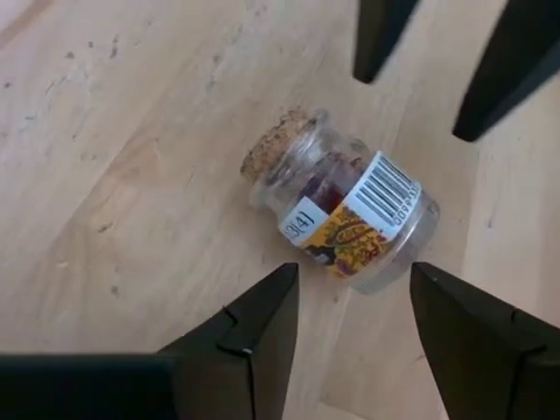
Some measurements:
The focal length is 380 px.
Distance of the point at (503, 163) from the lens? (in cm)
About 19.4 cm.
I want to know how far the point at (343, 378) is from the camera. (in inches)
The point at (343, 378) sits about 5.0 in away.
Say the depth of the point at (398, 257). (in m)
Somewhere near 0.111 m.
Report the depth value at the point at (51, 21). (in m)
Roughly 0.139 m from the viewpoint.
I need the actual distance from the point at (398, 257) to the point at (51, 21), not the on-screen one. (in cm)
Straight line: 14.2 cm.
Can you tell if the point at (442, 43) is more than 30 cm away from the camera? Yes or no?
No.
